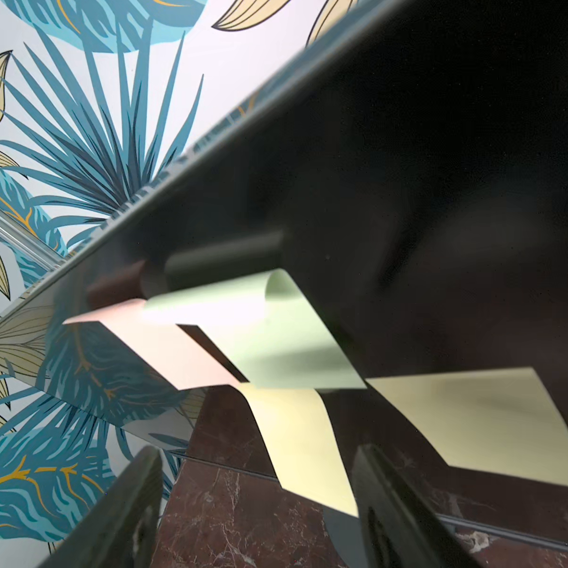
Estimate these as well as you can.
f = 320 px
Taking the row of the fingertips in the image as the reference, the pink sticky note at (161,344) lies above it.
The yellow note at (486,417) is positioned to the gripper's right.
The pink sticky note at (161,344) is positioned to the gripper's left.
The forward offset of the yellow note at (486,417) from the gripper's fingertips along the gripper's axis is 2.0 centimetres.
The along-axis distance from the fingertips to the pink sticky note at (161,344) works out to 6.2 centimetres.
